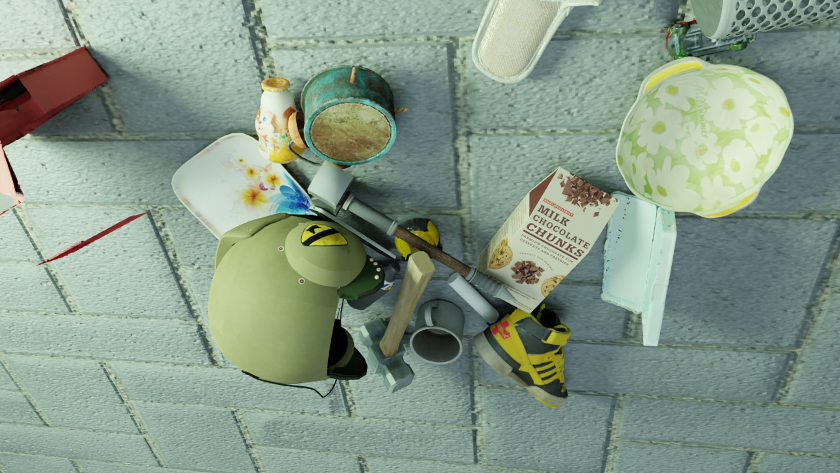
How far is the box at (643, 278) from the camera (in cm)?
82.4
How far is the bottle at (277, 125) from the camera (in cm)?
79.7
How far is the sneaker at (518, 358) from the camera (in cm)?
96.1
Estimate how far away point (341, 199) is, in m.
0.799
